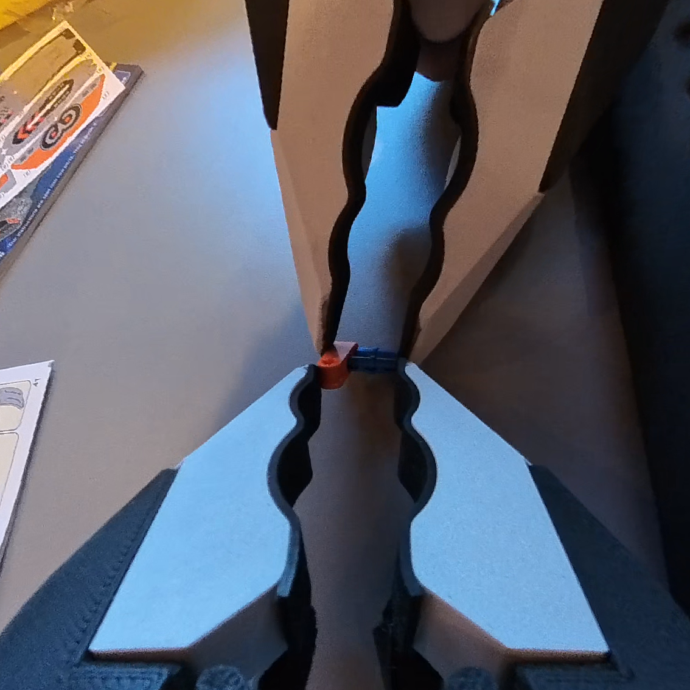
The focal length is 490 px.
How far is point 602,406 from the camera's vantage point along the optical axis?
5.28 inches

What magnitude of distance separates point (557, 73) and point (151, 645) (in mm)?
139

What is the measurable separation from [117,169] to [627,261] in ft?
0.84

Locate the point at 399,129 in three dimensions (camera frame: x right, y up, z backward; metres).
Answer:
(0.023, 0.084, -0.213)

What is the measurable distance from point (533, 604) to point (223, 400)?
0.472ft

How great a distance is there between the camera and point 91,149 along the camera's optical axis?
30.2cm

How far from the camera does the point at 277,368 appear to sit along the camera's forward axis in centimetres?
18.4

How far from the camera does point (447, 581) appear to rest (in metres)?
0.07

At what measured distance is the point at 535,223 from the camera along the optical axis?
169 millimetres

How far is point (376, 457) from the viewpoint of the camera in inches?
6.04

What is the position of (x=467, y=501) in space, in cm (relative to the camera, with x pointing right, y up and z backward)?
(2.2, -2.8, -8.3)

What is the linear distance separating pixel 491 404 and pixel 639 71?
0.11m

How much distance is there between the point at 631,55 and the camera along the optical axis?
11.9 cm

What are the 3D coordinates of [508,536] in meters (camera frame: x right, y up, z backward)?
(0.027, -0.031, -0.075)

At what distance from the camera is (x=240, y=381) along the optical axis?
0.19 metres

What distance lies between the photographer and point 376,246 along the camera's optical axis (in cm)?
19.1
